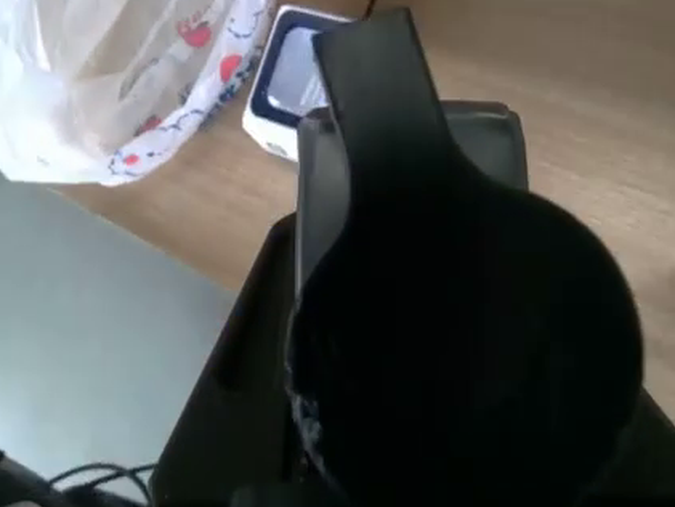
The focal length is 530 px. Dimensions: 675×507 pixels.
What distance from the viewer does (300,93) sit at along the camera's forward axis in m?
0.402

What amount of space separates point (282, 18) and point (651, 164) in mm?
302

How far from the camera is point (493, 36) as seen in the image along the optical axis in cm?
43.1

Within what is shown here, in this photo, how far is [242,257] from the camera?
1.519ft

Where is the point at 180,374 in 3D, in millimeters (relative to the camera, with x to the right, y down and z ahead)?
(-407, 313, 1356)

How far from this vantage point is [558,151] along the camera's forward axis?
0.400 metres

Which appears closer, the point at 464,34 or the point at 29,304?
the point at 464,34

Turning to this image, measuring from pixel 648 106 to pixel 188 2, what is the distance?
1.442 feet

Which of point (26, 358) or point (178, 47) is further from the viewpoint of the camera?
point (26, 358)

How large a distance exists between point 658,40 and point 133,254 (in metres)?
1.352

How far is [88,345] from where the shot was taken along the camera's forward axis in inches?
57.49

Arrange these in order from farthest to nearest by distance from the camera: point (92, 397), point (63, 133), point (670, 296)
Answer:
point (92, 397)
point (63, 133)
point (670, 296)

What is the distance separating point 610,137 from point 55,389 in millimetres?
1540

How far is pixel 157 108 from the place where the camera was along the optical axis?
0.520 m

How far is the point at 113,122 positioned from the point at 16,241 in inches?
52.16

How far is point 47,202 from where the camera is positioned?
159.3 cm

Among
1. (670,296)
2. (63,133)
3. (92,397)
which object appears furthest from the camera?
(92,397)

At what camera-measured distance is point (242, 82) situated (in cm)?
48.6

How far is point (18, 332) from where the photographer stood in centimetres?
154.3

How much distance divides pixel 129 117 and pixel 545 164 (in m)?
0.398

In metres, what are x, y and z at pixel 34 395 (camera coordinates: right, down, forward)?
(-0.860, 0.403, 1.482)

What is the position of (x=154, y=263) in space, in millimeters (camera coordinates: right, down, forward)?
(-501, 28, 1439)

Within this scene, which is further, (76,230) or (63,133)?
(76,230)
